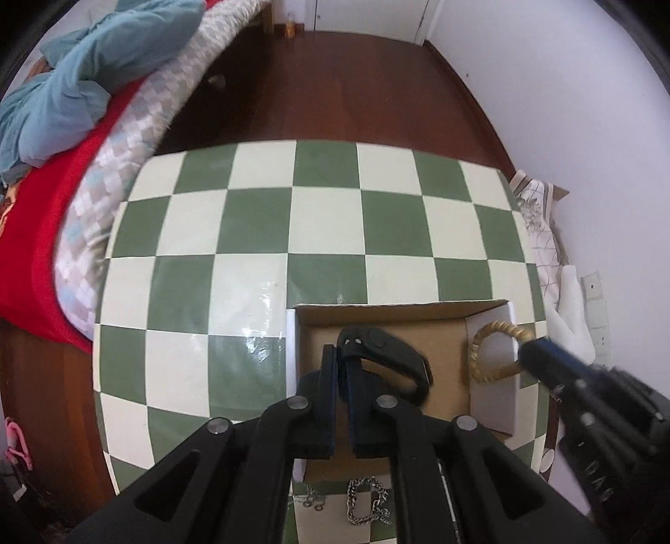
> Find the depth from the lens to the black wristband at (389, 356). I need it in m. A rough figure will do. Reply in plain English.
The z-distance from the camera to the black wristband at (389, 356) is 0.12 m.
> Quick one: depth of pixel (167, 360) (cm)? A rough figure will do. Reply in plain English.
Pixel (167, 360) sits 21 cm from the camera.
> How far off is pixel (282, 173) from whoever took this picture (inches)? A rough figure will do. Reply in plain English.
Pixel (282, 173) lies at roughly 11 in from the camera.
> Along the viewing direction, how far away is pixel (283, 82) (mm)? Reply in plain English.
In camera coordinates, pixel (283, 82) has a depth of 977 mm.
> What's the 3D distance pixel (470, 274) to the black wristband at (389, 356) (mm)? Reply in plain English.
Straight-line distance, pixel (470, 274) to the black wristband at (389, 356): 203 mm.
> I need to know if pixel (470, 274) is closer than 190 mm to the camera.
no
